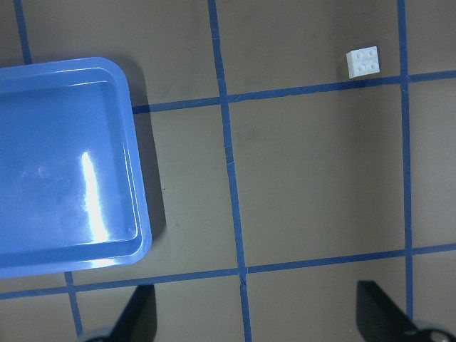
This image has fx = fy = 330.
<question>In which lateral direction, left or right, does the block sit relative to the gripper?</question>
<answer>right</answer>
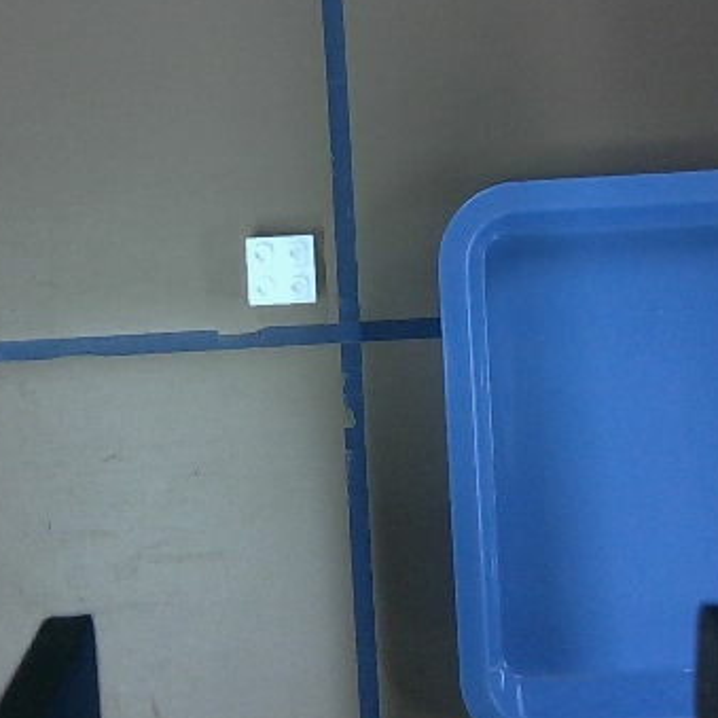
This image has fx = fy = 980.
<question>In which lateral direction, left or right, does the tray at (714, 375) sit relative to the gripper?</question>
<answer>right</answer>
